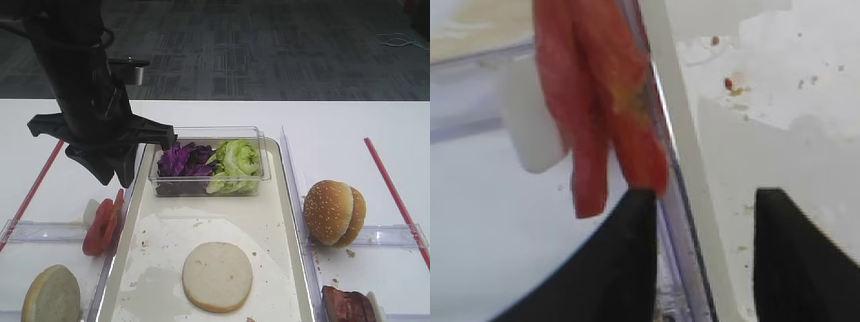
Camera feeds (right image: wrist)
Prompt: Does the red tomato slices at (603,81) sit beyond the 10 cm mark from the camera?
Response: yes

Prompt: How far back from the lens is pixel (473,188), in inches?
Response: 10.6

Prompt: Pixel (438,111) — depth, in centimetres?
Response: 25.4

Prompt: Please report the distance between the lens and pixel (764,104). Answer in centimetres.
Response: 24.3

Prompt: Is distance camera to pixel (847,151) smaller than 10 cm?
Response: no

